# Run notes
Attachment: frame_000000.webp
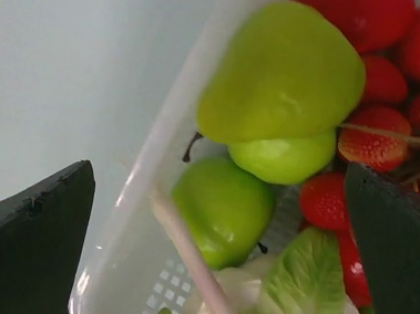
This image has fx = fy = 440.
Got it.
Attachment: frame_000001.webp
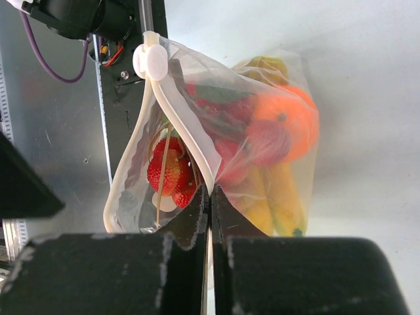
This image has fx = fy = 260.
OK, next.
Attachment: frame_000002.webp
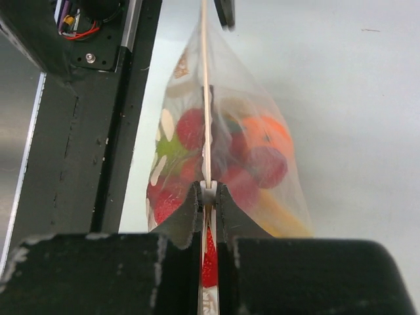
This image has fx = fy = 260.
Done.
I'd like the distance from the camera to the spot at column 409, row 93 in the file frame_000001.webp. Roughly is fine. Looks like 28 centimetres.
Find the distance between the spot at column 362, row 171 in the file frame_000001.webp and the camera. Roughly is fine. 31 centimetres, roughly.
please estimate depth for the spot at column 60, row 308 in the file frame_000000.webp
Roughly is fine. Roughly 12 centimetres from the viewpoint.
